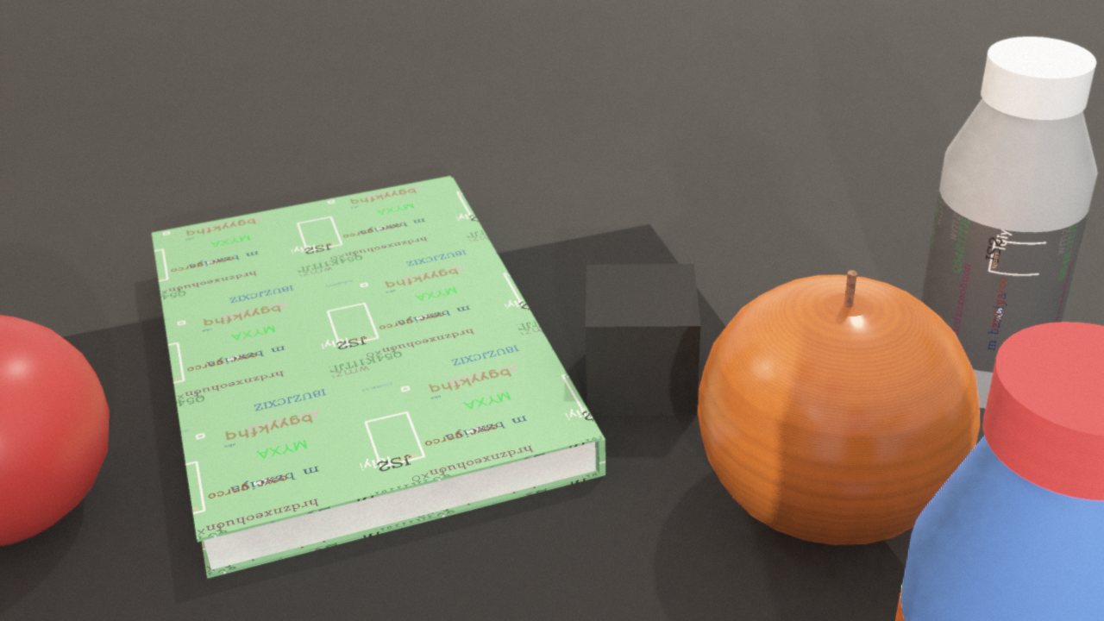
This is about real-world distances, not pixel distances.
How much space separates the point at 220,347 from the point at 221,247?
0.066 m

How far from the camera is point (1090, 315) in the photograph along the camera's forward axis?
17.94 inches

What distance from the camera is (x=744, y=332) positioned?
344 millimetres

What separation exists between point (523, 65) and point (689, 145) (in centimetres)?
12.3

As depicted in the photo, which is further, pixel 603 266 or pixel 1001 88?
pixel 603 266

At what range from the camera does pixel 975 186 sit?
376mm

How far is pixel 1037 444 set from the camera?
195 millimetres

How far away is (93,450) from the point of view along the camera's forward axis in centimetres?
36.4

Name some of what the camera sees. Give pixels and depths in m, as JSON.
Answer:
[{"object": "book", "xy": [358, 373], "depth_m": 0.412}]

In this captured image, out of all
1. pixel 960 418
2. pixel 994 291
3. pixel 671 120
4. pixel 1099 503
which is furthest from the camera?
pixel 671 120

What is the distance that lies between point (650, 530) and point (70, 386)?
0.173 m

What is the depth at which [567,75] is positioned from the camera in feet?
2.112

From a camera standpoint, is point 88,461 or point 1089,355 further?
point 88,461

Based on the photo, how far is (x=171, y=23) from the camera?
0.721 metres

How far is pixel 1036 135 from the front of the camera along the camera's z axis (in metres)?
0.365

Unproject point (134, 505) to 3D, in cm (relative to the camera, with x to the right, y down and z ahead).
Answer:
(-12.9, 6.0, 38.7)

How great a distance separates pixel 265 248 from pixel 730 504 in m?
0.209

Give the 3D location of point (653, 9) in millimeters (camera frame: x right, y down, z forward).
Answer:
(58, -172, 714)
